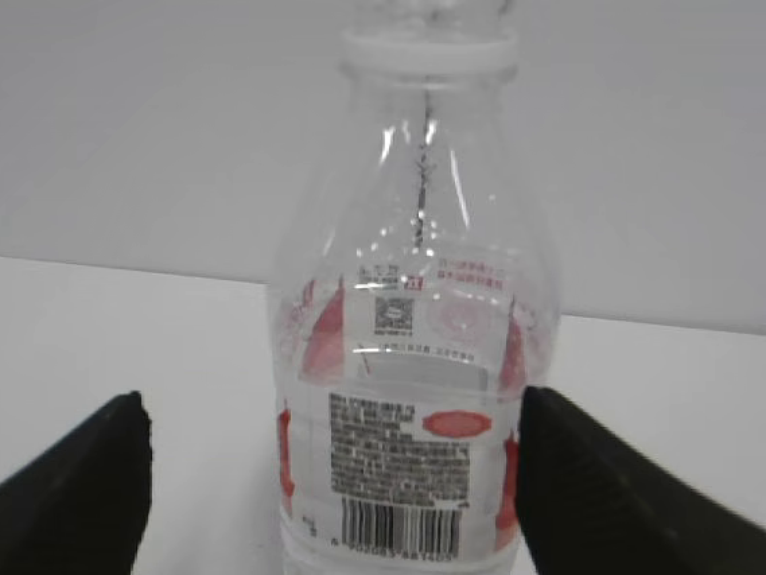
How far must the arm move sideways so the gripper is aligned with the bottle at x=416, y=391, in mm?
Right: 18 mm.
